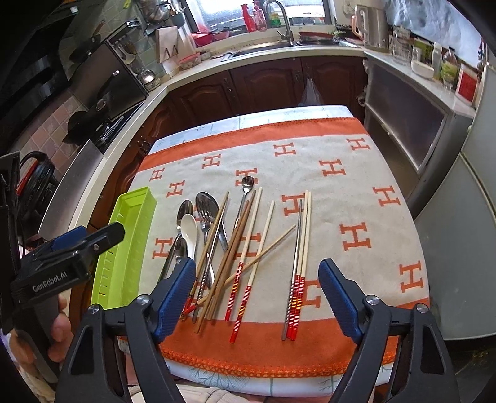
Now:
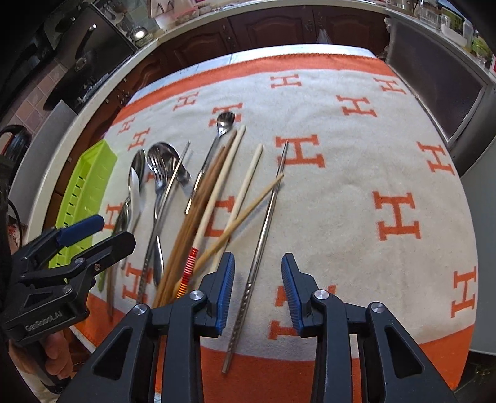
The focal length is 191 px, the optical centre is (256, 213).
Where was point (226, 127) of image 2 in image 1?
[248, 188]
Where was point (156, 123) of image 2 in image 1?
[189, 177]
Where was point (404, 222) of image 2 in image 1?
[359, 239]
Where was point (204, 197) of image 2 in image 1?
[239, 233]
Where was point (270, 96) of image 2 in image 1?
[275, 163]
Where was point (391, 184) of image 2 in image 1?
[351, 219]
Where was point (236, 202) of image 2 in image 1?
[263, 236]
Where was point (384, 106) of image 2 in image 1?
[352, 164]
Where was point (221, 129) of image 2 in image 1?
[245, 189]
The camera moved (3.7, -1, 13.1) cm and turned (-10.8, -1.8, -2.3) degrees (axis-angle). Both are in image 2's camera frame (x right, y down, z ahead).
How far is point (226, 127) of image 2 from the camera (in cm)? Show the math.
Same point in image 1: (248, 188)
Lens distortion: too large to triangulate
Estimated depth ≈ 21.6 cm
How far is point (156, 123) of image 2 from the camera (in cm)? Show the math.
Same point in image 1: (189, 177)
Lens distortion: too large to triangulate
Estimated depth ≈ 27.8 cm
